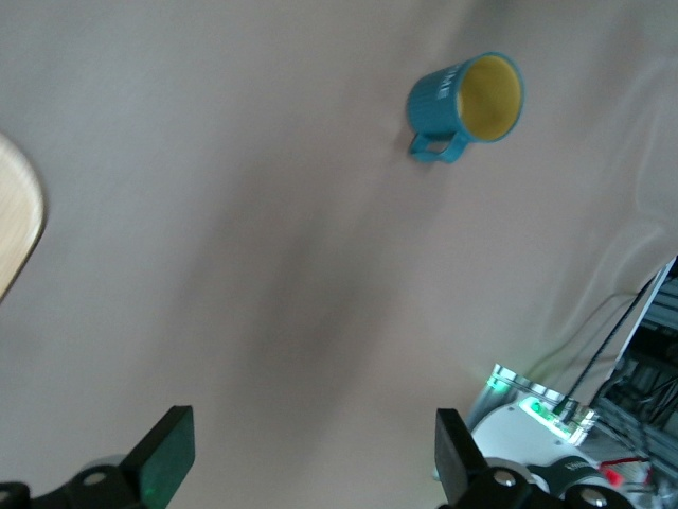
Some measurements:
Input: Reading the camera's view from left to right, is the gripper reached before the handle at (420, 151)?
Output: yes
Input: To tow the cup further from the centre of the photo, which side of it should the rope be tied to, right or left?
Output: right
Input: If the gripper visits the cup and then comes home, is the homeward part of the trip rightward as seen from the wrist camera?
Output: no
